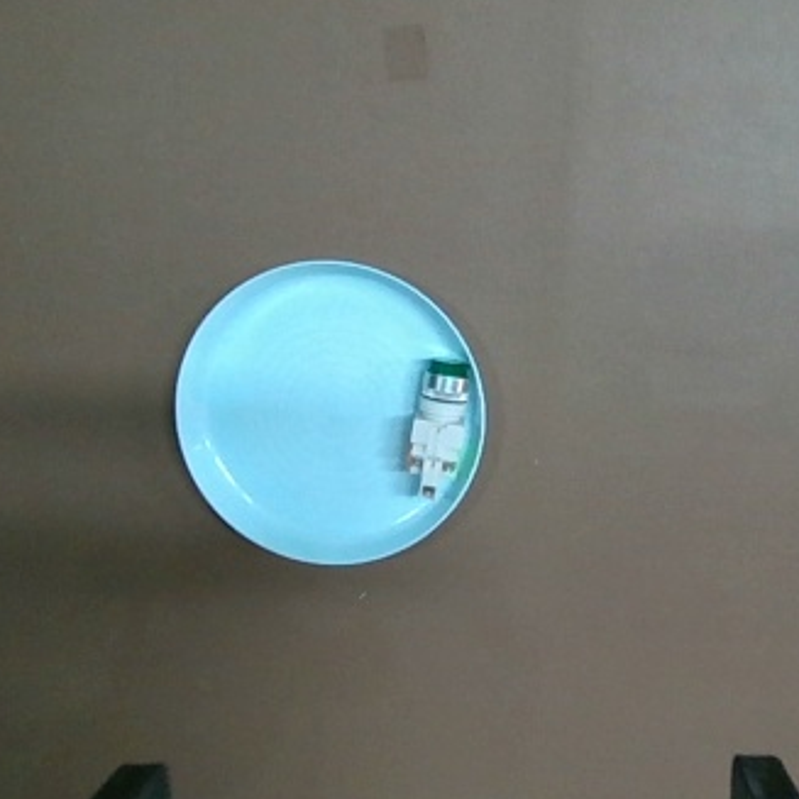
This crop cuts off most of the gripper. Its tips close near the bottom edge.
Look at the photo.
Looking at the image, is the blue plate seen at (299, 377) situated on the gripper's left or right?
left

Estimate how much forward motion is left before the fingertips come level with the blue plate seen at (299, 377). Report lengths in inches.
16.4 in

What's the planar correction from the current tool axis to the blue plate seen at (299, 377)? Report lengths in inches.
left by 4.8 in, up by 2.1 in

